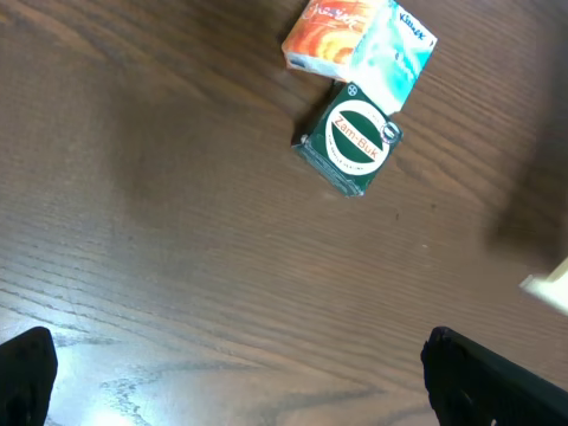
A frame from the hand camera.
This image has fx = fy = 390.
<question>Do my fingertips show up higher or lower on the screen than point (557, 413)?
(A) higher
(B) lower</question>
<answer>A</answer>
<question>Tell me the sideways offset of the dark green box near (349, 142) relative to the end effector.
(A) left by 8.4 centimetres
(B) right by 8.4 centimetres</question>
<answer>B</answer>
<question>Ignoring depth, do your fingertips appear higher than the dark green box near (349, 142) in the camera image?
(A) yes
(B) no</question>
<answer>B</answer>
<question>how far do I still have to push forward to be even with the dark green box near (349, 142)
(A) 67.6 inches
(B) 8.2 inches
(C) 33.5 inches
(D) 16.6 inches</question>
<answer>B</answer>
